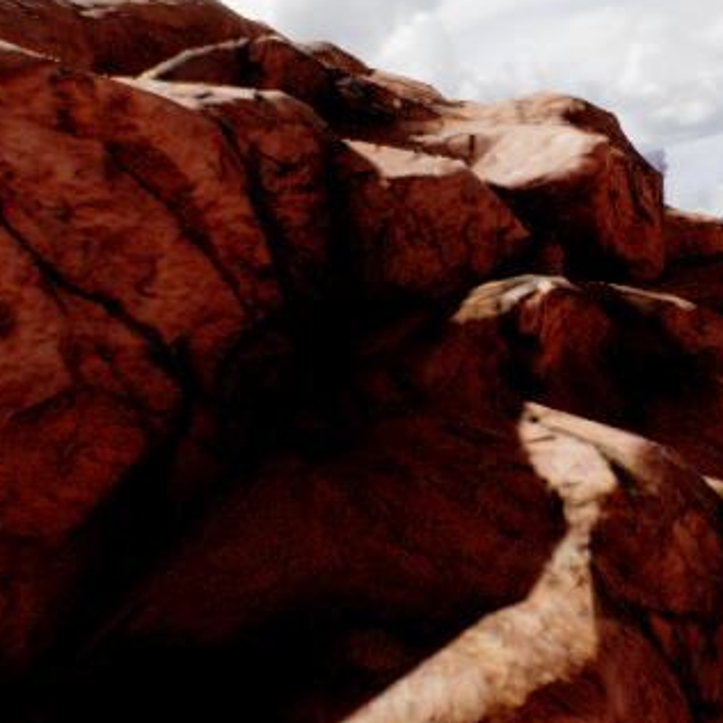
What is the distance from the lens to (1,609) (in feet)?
40.0

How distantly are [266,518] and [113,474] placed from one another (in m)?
3.19

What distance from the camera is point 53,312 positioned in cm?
1538

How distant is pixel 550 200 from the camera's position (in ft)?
76.7

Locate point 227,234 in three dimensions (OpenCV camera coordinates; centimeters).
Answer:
(-325, -329, 1923)

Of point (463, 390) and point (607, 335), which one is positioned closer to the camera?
point (463, 390)

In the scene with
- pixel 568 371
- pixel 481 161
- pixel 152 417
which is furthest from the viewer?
pixel 481 161

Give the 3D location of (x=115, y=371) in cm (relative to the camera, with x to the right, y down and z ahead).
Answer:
(-485, 10, 1628)

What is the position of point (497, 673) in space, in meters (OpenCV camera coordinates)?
(1.64, 3.58, 8.77)

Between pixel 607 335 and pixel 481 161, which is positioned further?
pixel 481 161

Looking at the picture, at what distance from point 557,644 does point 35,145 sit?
46.2 feet

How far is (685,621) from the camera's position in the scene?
1176 centimetres

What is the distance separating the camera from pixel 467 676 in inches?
341

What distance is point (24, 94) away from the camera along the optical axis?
1664 cm

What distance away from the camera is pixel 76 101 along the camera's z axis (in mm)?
17012

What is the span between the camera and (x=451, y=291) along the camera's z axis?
19.3 meters

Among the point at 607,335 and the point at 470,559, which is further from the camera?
the point at 607,335

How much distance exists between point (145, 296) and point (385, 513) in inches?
313

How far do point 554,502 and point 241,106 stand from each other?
590 inches

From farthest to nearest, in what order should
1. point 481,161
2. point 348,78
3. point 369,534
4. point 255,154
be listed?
point 348,78, point 481,161, point 255,154, point 369,534

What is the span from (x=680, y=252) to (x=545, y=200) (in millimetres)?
14043

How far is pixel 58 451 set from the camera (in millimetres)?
13822

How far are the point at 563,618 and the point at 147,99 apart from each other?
14414 millimetres
